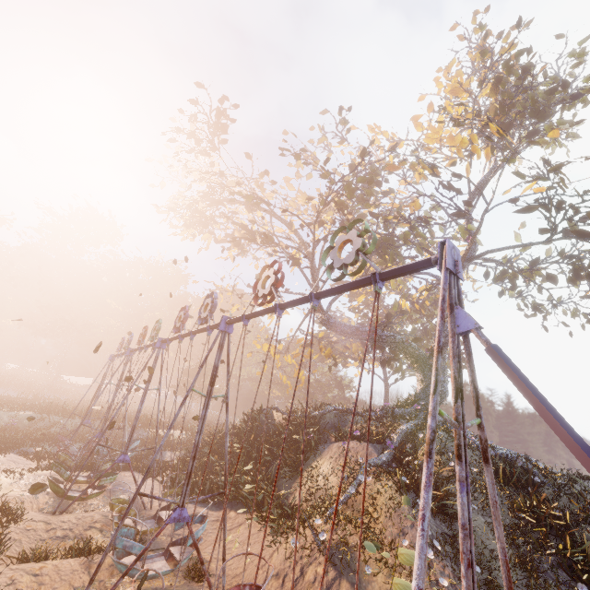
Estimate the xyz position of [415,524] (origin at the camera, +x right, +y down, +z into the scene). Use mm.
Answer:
(3747, 7135, 9188)

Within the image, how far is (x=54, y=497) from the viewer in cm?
1138

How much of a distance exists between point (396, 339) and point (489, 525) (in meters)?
10.9

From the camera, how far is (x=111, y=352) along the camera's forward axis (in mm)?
70625

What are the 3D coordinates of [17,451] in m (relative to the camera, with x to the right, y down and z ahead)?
(-15.44, 8.68, 16.39)

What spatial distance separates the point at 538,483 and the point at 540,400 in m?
13.8

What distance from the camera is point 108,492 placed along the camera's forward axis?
1252 cm

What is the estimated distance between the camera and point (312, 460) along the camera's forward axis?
44.4 ft

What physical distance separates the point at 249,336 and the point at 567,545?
61349 millimetres

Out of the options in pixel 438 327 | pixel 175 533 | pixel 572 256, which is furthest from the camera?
pixel 572 256

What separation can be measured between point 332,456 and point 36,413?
26755 millimetres

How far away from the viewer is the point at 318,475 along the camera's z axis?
493 inches

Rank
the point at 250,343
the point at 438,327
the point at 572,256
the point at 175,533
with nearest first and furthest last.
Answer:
the point at 438,327
the point at 175,533
the point at 572,256
the point at 250,343

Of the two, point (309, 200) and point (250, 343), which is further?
point (250, 343)

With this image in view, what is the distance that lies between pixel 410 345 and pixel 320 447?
31.0 feet

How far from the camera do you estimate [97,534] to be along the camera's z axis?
30.3 ft

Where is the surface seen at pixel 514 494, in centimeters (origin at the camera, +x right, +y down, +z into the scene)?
(847, 769, 1136)

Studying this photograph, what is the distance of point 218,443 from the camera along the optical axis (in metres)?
17.2

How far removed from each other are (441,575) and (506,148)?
2695 centimetres

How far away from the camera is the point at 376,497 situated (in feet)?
33.6

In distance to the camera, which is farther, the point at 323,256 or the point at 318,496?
the point at 318,496

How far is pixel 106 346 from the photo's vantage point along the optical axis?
215 feet

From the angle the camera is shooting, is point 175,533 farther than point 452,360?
Yes
